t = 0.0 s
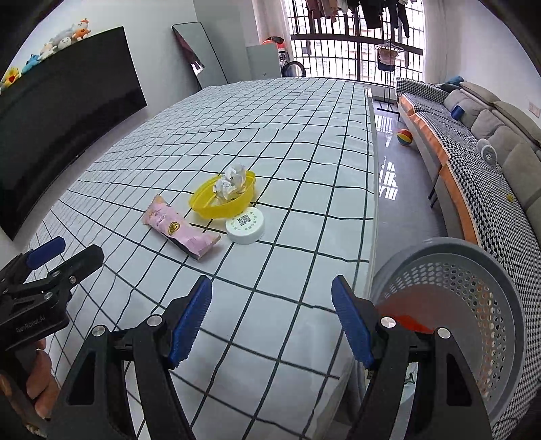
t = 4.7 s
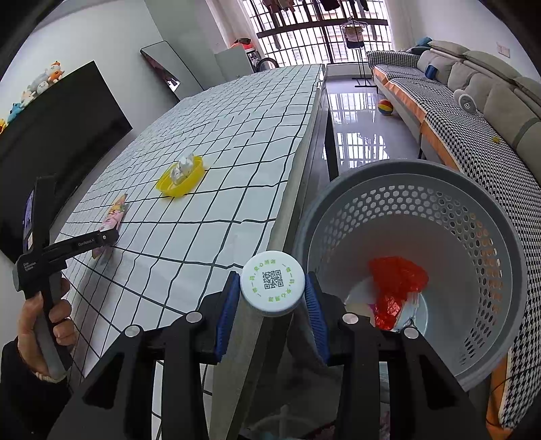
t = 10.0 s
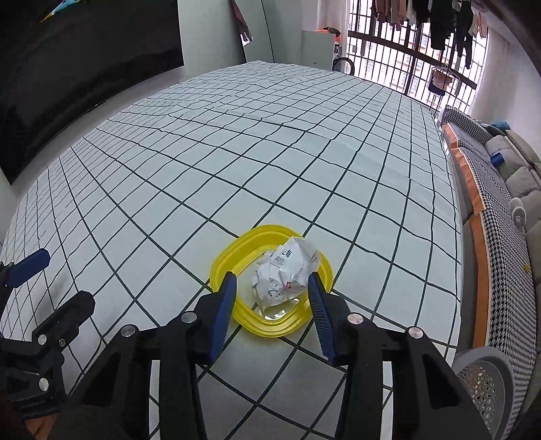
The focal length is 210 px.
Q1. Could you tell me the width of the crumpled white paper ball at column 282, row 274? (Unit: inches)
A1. around 1.2 inches

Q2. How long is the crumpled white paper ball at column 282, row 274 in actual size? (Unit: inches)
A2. around 1.8 inches

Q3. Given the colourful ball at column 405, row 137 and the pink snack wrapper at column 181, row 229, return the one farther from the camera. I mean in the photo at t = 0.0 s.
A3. the colourful ball

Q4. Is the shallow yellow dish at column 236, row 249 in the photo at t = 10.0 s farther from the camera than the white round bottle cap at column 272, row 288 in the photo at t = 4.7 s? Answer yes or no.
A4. yes

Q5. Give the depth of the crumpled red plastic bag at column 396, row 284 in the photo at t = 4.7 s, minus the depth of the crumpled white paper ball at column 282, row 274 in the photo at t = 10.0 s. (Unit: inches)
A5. 6.6 inches

